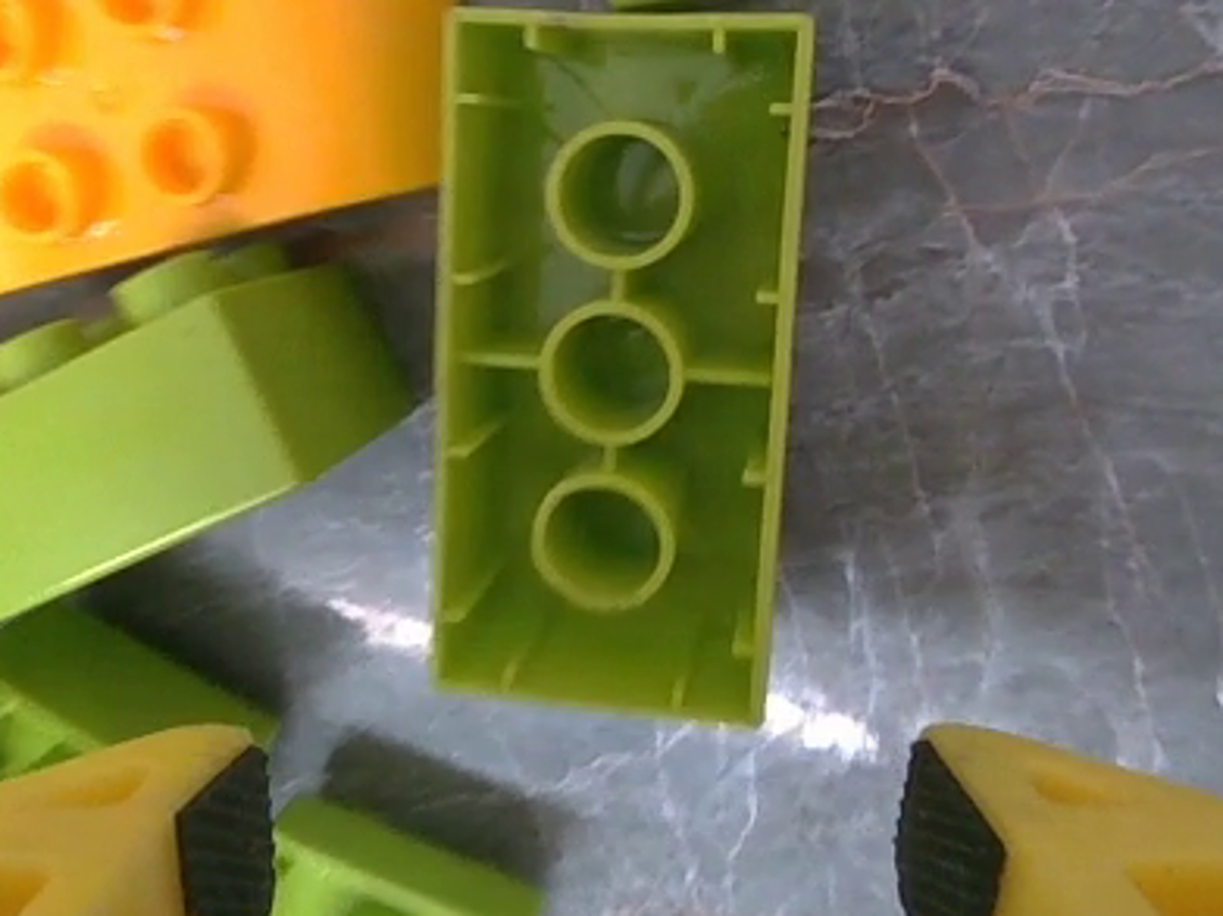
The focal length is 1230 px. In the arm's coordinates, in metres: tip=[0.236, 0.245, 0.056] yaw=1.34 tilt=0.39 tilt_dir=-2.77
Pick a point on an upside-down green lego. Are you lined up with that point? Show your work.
Upside-down green lego: at (614, 395)
Where the gripper would land: (634, 670)
Offset right in the picture ~ -0.003 m
Offset up in the picture ~ 0.025 m
Picture right, in the arm's axes = (cos(yaw), sin(yaw)) = (cos(1.34), sin(1.34)) = (0.229, 0.973)
Picture up, in the arm's axes = (-sin(yaw), cos(yaw)) = (-0.973, 0.229)
Move = offset right * picture right + offset up * picture up = -0.003 * (0.229, 0.973) + 0.025 * (-0.973, 0.229) = (-0.025, 0.003) m
New position = tip + move = (0.236, 0.245) + (-0.025, 0.003) = (0.211, 0.248) m
Distance to move = sqrt((-0.025)**2 + 0.003**2) = 0.025 m
Lined up (within 0.02 m)? 0.025 >= 0.02, so no
